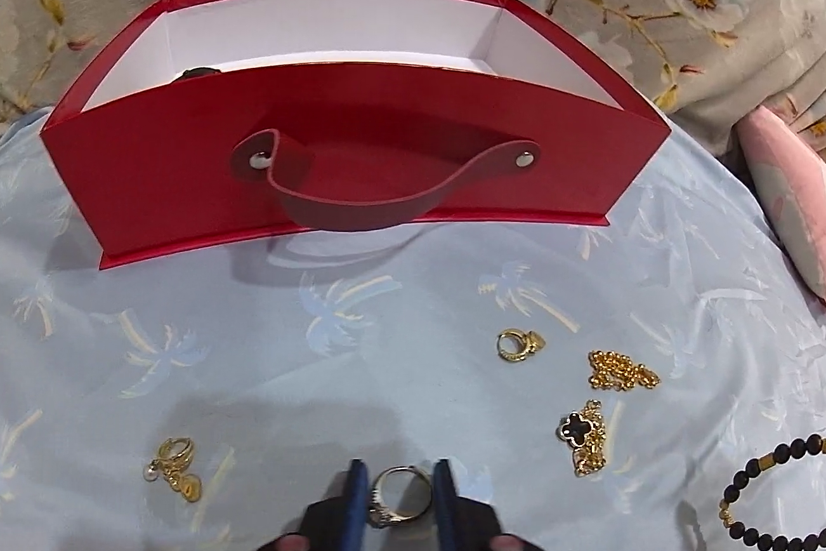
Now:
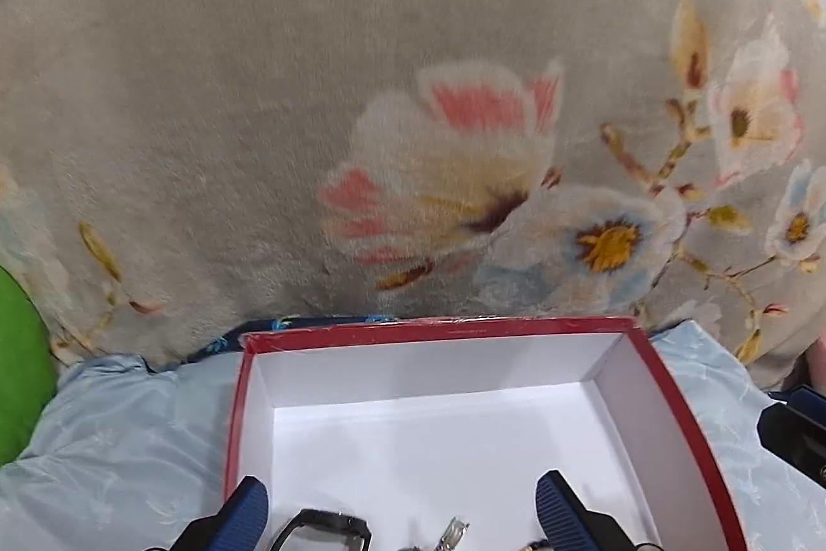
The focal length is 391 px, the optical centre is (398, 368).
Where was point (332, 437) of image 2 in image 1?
hidden
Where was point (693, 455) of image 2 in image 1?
[577, 64]
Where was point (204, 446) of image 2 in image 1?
hidden
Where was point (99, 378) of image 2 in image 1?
[30, 124]
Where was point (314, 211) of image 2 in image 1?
out of view
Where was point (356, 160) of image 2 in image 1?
out of view
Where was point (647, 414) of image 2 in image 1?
[531, 57]
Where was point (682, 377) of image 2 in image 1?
hidden
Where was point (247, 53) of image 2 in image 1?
out of view
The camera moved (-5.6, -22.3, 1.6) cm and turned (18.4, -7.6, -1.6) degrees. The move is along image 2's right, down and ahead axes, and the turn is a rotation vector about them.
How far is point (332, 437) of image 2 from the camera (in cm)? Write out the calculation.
In image 1: hidden, so can't triangulate
Depth ≈ 31.5 cm
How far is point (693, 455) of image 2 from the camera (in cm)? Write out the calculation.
In image 1: (577, 64)
Lens distortion: too large to triangulate
Depth ≈ 23.5 cm
